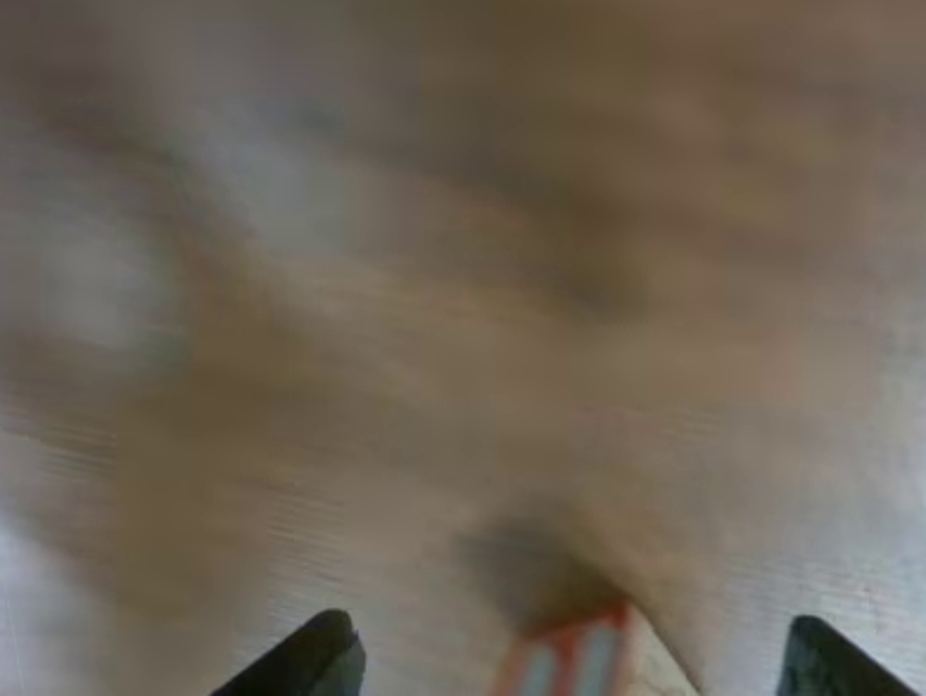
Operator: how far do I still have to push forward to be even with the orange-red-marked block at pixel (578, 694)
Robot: 2.9cm more.
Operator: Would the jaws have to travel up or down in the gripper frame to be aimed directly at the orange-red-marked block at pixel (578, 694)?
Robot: Move the gripper down.
